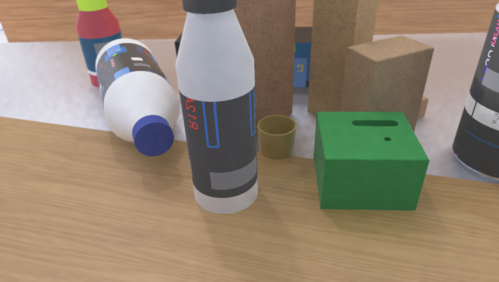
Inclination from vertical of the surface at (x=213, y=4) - 0 degrees
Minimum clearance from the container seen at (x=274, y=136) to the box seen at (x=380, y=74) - 5 centimetres
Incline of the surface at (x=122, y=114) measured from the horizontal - 64 degrees
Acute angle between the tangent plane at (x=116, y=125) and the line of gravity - 2 degrees
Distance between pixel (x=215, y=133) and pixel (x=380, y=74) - 14 centimetres
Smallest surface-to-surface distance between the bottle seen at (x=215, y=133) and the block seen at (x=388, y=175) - 4 centimetres
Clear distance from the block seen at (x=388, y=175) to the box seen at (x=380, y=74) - 1 centimetre
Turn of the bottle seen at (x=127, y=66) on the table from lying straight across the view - 67 degrees
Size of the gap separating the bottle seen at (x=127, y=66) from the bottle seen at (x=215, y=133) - 3 centimetres
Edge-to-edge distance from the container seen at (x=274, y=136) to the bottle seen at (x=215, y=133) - 3 centimetres
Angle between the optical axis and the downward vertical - 56 degrees
